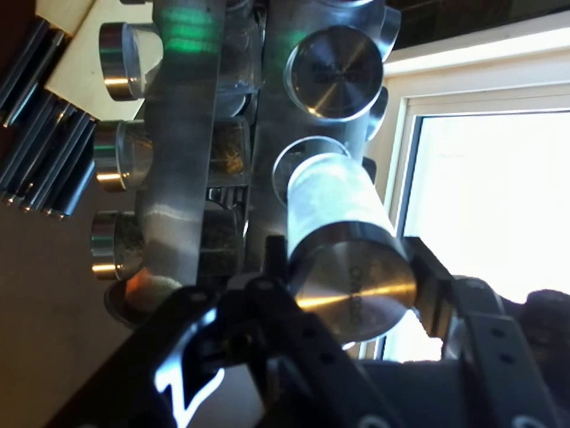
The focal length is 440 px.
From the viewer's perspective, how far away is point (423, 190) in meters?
0.705

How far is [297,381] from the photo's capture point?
0.279 ft

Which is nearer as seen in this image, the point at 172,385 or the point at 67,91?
the point at 172,385

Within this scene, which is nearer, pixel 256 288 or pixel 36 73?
pixel 256 288

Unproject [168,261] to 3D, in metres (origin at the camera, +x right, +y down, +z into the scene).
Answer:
(-0.068, 0.028, 0.250)

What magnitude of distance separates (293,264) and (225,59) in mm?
152

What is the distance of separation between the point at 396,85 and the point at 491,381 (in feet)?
2.202

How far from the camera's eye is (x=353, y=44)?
0.711 feet

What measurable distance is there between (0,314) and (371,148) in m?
0.606

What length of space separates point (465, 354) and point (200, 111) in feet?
0.622

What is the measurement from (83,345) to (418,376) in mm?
627

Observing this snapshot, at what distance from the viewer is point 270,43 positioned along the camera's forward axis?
24.9cm

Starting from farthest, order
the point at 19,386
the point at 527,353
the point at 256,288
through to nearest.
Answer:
the point at 19,386 > the point at 256,288 > the point at 527,353

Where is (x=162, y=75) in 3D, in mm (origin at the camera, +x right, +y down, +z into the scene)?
(-69, -78, 243)

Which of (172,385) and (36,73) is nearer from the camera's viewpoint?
(172,385)

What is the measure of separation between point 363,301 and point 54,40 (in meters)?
0.440

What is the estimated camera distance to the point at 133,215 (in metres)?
0.268

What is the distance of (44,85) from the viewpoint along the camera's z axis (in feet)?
1.422

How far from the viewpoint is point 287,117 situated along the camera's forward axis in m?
0.248

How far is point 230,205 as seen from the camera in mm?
286

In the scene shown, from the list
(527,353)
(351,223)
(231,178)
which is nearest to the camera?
(527,353)

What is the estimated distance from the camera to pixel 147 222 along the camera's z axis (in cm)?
25.3

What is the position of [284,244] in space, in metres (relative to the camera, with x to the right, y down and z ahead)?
(0.000, 0.011, 0.155)
